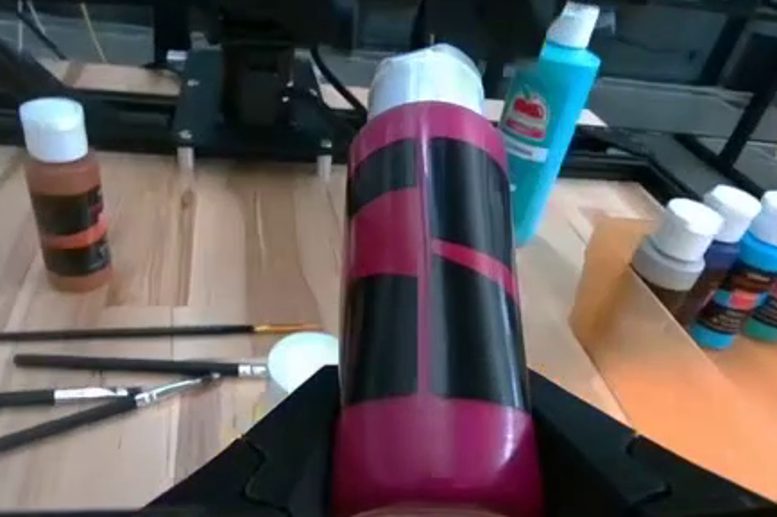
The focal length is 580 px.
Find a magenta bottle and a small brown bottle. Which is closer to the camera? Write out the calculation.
Magenta bottle: pixel (437, 482), depth ≈ 7.3 cm
Small brown bottle: pixel (63, 174), depth ≈ 27.9 cm
Comparison: 7.3 < 27.9
Closer to the camera: magenta bottle
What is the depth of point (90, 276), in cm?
31.7
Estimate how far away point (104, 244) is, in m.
0.318
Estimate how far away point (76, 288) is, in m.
0.317
